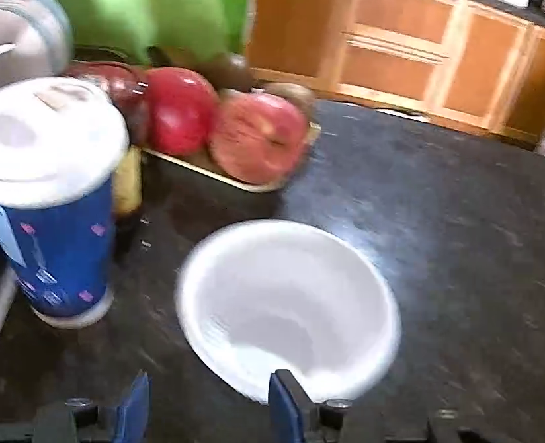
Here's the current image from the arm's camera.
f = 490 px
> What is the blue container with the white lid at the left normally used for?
It is normally used for holding something inside and keeping it covered.
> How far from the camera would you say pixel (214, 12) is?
~51.2 cm
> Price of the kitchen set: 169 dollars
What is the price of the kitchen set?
169 dollars
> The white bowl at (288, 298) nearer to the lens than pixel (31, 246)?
no
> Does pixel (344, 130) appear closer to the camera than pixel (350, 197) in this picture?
no
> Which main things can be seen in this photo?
A bowl, red fruit, a blue lidded container, a dark countertop and gripper tips
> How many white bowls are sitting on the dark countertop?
There is one white bowl on the countertop.
